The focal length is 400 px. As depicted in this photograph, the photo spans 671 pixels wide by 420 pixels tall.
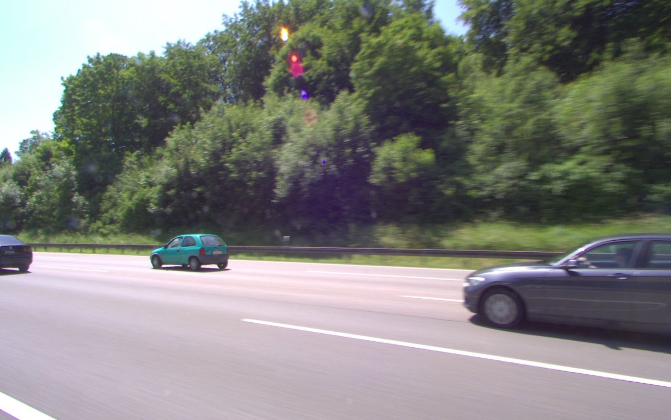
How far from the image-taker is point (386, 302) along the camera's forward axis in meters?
8.38

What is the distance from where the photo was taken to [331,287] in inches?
424

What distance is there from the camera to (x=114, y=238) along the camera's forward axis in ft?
123

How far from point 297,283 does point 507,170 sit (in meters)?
15.5

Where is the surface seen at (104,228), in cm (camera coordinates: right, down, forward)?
(-2341, 178, 4073)

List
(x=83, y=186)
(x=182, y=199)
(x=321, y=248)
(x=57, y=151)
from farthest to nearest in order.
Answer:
(x=57, y=151) → (x=83, y=186) → (x=182, y=199) → (x=321, y=248)

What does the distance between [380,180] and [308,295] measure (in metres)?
16.1

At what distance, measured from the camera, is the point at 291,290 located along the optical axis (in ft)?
33.8

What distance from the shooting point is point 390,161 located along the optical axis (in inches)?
948

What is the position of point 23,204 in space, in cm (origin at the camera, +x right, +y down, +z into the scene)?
(-4066, -69, 5255)

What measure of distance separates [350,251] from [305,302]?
1170cm

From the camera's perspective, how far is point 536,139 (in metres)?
22.9

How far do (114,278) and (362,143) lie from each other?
57.3 feet

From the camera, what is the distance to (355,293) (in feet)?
32.0

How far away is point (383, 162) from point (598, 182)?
11.5 m

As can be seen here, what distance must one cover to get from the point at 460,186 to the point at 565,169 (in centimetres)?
541

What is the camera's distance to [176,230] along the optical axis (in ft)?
113

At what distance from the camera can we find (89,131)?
54426mm

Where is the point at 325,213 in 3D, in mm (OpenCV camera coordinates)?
(-739, 274, 28936)

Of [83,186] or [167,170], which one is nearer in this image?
[167,170]

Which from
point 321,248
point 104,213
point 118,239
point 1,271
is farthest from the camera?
point 104,213

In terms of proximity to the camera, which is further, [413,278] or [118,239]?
[118,239]

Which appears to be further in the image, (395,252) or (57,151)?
(57,151)
